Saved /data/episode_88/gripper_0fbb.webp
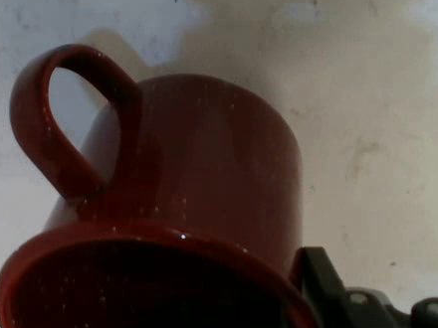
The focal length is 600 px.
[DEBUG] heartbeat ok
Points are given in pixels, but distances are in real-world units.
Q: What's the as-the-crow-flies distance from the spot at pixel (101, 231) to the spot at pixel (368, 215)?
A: 18.4 centimeters
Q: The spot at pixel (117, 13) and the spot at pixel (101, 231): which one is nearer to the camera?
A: The spot at pixel (101, 231)
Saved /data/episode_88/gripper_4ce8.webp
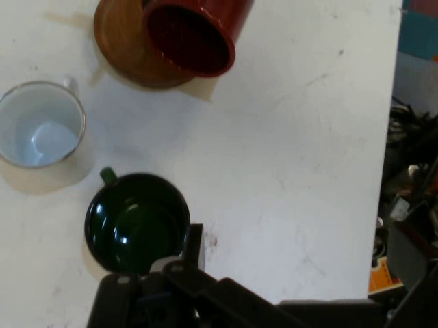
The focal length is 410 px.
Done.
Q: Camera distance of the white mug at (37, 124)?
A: 45.9 centimeters
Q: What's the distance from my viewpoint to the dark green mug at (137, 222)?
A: 44.4 centimeters
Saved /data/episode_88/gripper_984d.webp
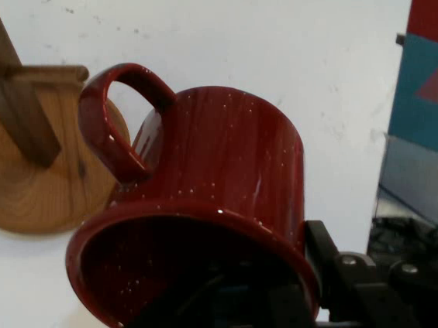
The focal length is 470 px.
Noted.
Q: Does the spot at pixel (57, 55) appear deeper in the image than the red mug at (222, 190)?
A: Yes
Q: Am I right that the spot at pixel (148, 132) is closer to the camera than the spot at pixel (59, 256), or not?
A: Yes
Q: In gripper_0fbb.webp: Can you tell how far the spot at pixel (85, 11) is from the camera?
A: 26.7 centimeters
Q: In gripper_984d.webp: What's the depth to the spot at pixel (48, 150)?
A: 39.1 centimeters
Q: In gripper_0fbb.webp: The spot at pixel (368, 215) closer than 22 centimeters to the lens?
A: No
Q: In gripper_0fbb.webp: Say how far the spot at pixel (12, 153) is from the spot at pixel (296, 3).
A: 15.9 centimeters
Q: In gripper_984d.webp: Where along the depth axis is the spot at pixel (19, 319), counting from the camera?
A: 36.8 centimeters
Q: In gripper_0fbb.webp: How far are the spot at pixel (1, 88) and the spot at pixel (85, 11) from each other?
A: 6.0 centimeters
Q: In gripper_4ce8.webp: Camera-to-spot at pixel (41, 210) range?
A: 44.4 centimeters
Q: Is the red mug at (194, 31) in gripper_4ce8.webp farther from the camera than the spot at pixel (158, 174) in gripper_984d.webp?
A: Yes
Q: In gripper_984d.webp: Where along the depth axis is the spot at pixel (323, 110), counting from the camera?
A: 46.9 centimeters
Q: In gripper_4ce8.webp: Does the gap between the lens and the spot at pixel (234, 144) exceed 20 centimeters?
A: Yes
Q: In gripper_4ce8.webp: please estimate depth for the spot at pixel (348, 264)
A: 45.2 centimeters
